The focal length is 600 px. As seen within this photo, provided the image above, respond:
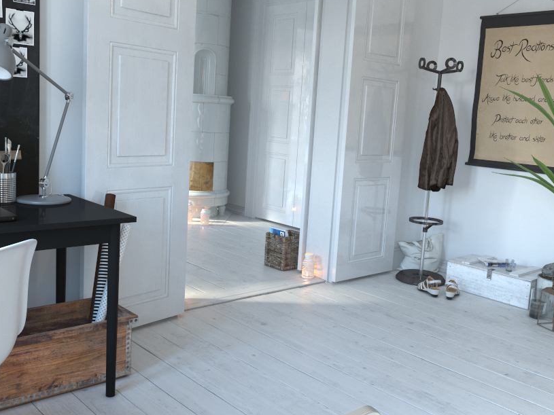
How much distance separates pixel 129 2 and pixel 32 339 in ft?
5.32

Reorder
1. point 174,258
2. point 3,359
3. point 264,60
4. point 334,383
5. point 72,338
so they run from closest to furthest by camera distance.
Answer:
point 3,359
point 72,338
point 334,383
point 174,258
point 264,60

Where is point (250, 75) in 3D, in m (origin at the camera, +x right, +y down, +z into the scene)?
(-0.30, -1.50, 6.82)

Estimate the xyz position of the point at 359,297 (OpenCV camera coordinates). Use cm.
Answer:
(56, 61, 409)

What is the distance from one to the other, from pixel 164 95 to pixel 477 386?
2.11 metres

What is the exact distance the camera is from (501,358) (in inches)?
124

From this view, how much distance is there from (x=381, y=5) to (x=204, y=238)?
103 inches

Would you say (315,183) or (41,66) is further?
(315,183)

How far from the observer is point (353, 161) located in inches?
168

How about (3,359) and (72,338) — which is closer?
(3,359)

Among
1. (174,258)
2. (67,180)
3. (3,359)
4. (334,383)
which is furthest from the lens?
(174,258)

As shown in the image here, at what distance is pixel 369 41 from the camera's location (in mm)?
4193

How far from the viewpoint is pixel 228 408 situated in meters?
2.46

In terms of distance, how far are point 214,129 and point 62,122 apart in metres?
3.79

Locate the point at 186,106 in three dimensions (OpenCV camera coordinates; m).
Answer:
(-0.49, -0.55, 3.28)

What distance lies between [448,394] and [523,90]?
8.40ft

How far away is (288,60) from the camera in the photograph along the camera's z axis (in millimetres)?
6259

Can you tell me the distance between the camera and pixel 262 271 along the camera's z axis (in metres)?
4.60

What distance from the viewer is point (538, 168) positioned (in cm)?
431

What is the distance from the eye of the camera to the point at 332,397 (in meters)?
2.61

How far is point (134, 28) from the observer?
2947 millimetres

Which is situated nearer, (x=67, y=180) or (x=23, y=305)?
(x=23, y=305)

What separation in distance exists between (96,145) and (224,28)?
391 centimetres
